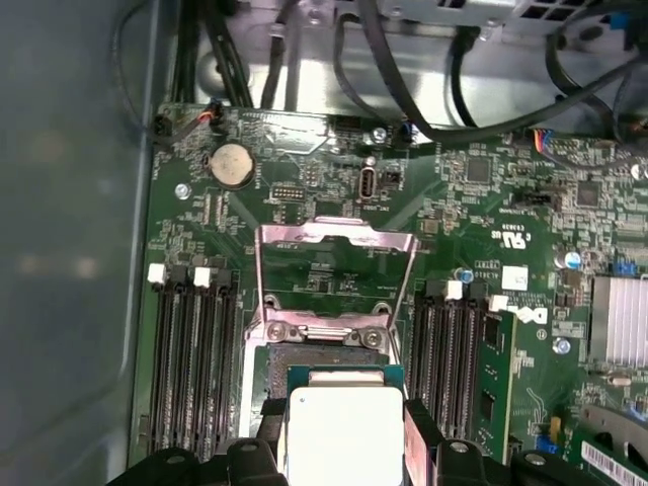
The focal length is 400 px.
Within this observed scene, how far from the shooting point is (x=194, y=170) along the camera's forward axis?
198 mm

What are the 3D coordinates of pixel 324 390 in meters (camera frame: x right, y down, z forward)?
(0.001, 0.053, 0.147)

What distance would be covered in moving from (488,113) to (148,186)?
0.594ft

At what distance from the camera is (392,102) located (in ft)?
0.70

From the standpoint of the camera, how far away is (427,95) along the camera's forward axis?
0.22 m

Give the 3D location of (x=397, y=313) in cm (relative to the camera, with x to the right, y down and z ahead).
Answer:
(3.7, 3.3, 19.8)

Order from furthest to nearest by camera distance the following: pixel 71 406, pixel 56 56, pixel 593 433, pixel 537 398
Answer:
1. pixel 537 398
2. pixel 593 433
3. pixel 71 406
4. pixel 56 56

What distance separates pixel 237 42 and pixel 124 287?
14.0cm

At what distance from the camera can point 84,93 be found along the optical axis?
0.14 meters

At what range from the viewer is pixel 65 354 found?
0.458ft

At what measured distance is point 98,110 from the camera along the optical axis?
0.15m

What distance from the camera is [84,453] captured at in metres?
0.16

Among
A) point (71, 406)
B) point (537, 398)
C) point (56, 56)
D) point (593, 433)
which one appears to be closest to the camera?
point (56, 56)

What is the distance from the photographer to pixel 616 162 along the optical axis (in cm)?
20.4

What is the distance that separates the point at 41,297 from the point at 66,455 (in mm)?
64

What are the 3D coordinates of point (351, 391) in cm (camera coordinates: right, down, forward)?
(1.1, 5.3, 14.7)

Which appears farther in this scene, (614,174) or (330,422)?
(614,174)

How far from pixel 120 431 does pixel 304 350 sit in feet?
0.31

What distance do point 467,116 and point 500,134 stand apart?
19 millimetres

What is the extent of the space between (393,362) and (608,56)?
20.6cm

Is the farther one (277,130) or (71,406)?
(277,130)

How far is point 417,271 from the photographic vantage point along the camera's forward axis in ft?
0.66
